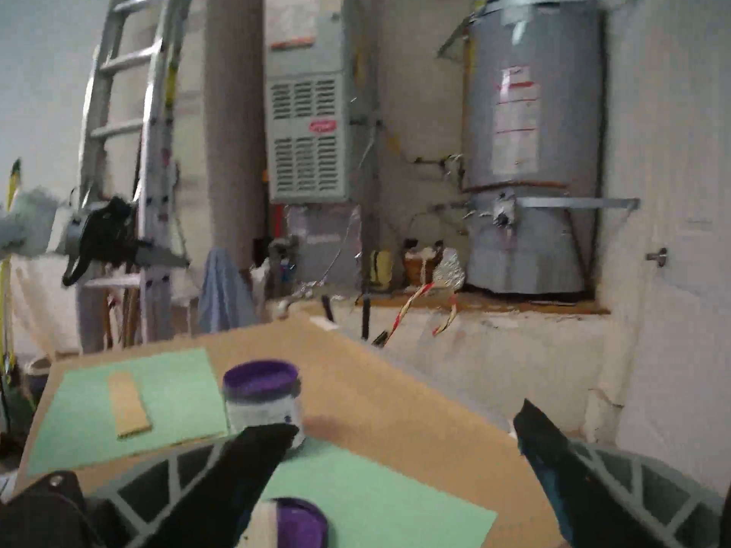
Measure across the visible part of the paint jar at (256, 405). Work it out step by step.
Actual size ≈ 6.4 cm
Opposite edges: (226, 408), (299, 402)
Apparent size = sqrt((299 - 226)^2 + (408 - 402)^2) = 73 px
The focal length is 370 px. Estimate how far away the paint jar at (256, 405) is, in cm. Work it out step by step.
Distance = focal length * actual size / apparent size = 370 * 6.4 / 73 = 32.4 cm
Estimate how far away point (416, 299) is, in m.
1.730
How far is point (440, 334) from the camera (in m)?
1.644
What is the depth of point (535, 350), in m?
1.635
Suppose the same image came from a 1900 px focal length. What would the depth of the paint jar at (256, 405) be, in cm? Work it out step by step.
Distance = focal length * actual size / apparent size = 1900 * 6.4 / 73 = 166.6 cm
